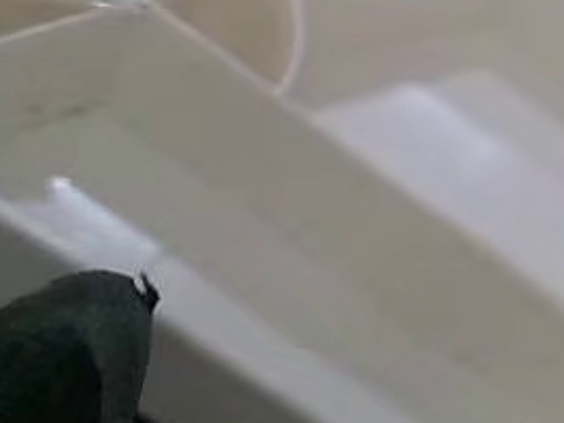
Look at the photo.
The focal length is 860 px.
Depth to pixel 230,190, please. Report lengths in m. I'd say 0.139 m.
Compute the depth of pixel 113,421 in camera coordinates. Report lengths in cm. The camera is 8.1 cm from pixel 113,421.
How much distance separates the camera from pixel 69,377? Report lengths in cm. That's 7.7 cm.
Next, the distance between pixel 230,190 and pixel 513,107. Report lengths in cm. About 8.0 cm apart.
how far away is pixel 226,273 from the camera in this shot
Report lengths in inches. 5.4 in, roughly.
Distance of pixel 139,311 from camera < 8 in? yes
